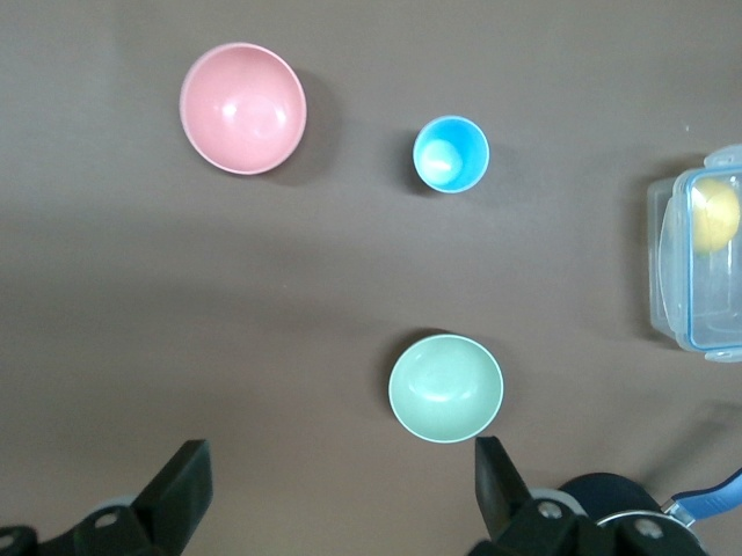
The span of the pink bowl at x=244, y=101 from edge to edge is 13.6 cm.
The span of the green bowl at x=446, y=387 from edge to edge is 13.8 cm.
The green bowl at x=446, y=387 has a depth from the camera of 57.5 cm.
